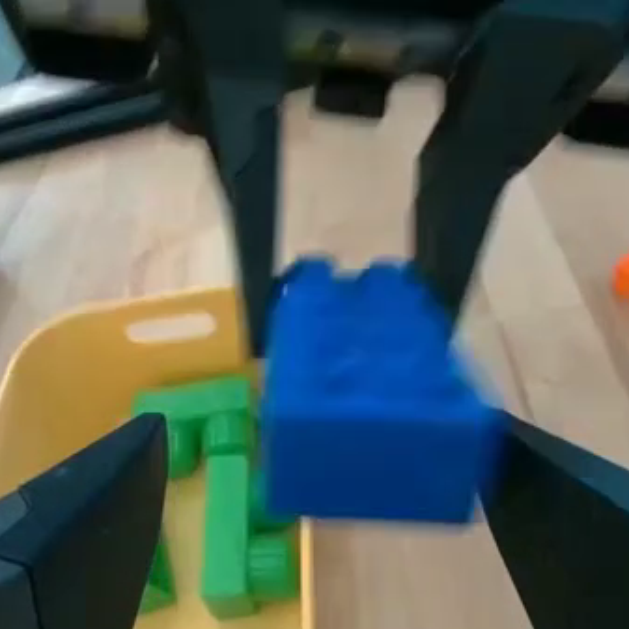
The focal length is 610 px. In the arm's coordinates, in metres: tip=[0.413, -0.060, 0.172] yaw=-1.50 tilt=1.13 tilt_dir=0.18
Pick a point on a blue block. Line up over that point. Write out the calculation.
Blue block: pixel (379, 422)
Where the gripper would land: (325, 447)
Error right in the image ~ 0.010 m
Error up in the image ~ -0.009 m, after correcting for the viewing angle (in raw pixels, the point is above the landing spot)
Image right, in the arm's axes = (cos(yaw), sin(yaw)) = (cos(-1.50), sin(-1.50)) = (0.071, -0.997)
Image up, in the arm's axes = (-sin(yaw), cos(yaw)) = (0.997, 0.071)
Move = error right * image right + error up * image up = 0.010 * (0.071, -0.997) + (-0.009) * (0.997, 0.071) = (-0.008, -0.011) m
Goal = tip + move = (0.413, -0.060) + (-0.008, -0.011) = (0.405, -0.071) m
Length of the move = sqrt((-0.008)**2 + (-0.011)**2) = 0.014 m
Lined up before moving (within 0.02 m)? 0.014 < 0.02, so yes
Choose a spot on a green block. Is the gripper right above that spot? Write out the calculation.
Green block: pixel (230, 600)
Where the gripper would land: (325, 447)
Error right in the image ~ -0.065 m
Error up in the image ~ 0.035 m, after correcting for the viewing angle (in raw pixels, the point is below the landing spot)
Image right, in the arm's axes = (cos(yaw), sin(yaw)) = (cos(-1.50), sin(-1.50)) = (0.071, -0.997)
Image up, in the arm's axes = (-sin(yaw), cos(yaw)) = (0.997, 0.071)
Move = error right * image right + error up * image up = -0.065 * (0.071, -0.997) + 0.035 * (0.997, 0.071) = (0.030, 0.067) m
Goal = tip + move = (0.413, -0.060) + (0.030, 0.067) = (0.443, 0.007) m
Length of the move = sqrt(0.030**2 + 0.067**2) = 0.073 m
Lined up (within 0.02 m)? 0.073 >= 0.02, so no
